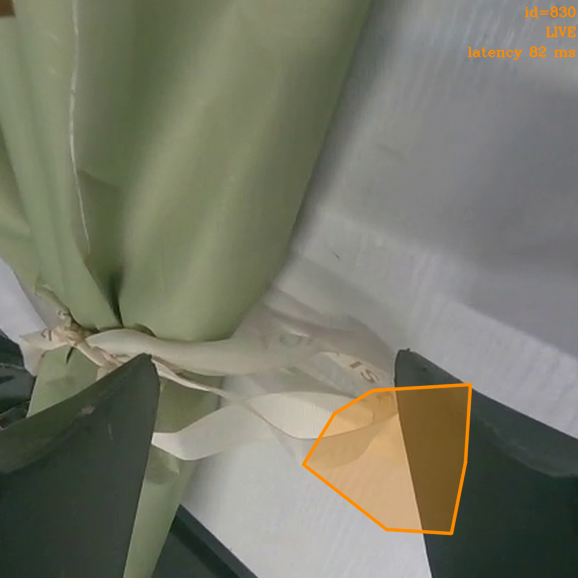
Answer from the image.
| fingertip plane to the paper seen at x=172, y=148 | 6 cm |
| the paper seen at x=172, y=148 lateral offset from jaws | left 3 cm |
